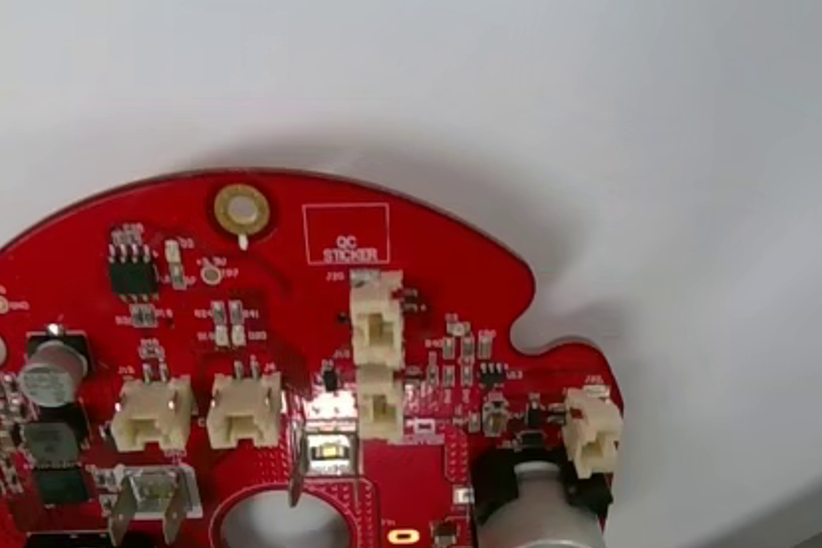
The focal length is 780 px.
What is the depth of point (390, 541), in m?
0.112
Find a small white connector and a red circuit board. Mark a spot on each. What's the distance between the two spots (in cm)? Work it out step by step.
Small white connector: at (592, 433), depth ≈ 9.7 cm
Red circuit board: at (459, 382), depth ≈ 9.8 cm
Gap across the image ≈ 1.8 cm
Depth gap = 9.8 − 9.7 = 0.1 cm
Straight-line distance = √(gap across the image² + depth gap²) = √(1.8² + 0.1²) = 1.8 cm
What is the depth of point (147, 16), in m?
0.093
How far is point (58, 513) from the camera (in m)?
0.105
